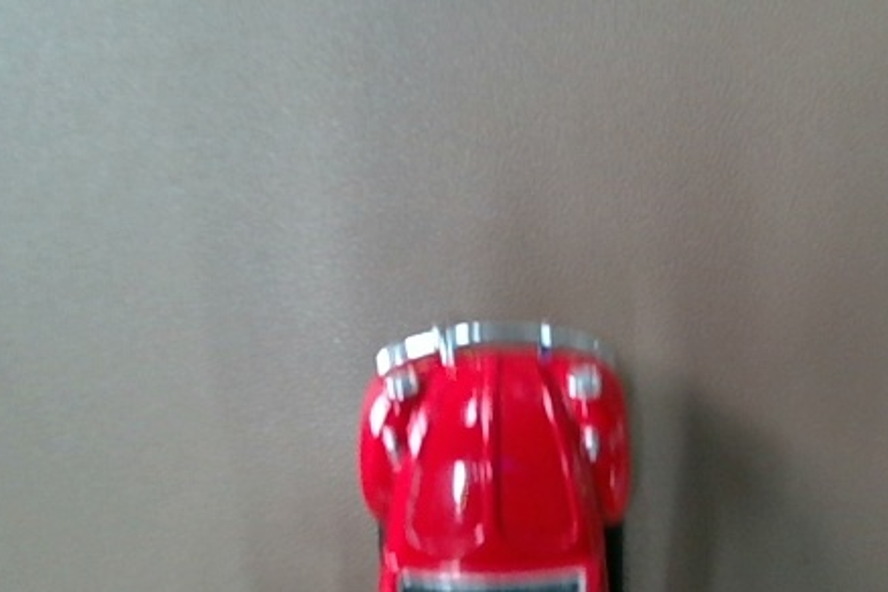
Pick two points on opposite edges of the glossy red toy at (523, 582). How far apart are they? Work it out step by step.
Actual size ≈ 3.6 cm
Edges: (380, 582), (607, 582)
Size in pixels = 607 - 380 = 227 px
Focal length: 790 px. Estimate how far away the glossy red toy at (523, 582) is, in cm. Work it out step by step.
Distance = focal length × actual size / size in pixels = 790 × 3.6 / 227 = 12.5 cm
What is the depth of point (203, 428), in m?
0.15
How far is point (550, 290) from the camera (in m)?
0.14
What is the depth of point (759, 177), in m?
0.14
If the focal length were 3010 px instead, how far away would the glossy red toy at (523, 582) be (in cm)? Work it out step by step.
Distance = focal length × actual size / size in pixels = 3010 × 3.6 / 227 = 47.7 cm
